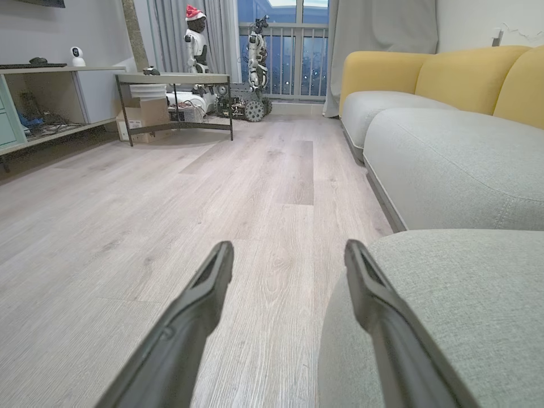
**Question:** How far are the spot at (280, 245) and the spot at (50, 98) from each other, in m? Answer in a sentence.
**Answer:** The distance separating the spot at (280, 245) and the spot at (50, 98) is roughly 1.837 m.

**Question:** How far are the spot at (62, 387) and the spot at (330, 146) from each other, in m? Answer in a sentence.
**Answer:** The distance separating the spot at (62, 387) and the spot at (330, 146) is roughly 1.873 m.

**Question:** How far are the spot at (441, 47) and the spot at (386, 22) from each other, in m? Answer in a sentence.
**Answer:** The distance separating the spot at (441, 47) and the spot at (386, 22) is roughly 0.608 m.

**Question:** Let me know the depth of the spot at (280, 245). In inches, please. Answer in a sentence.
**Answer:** The range from the camera to the spot at (280, 245) is 36.1 in.

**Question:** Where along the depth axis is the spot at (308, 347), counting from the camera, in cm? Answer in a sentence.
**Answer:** Measured from the camera, the spot at (308, 347) is 58.0 cm away.

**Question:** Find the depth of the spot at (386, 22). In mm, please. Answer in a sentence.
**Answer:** The range from the camera to the spot at (386, 22) is 2773 mm.

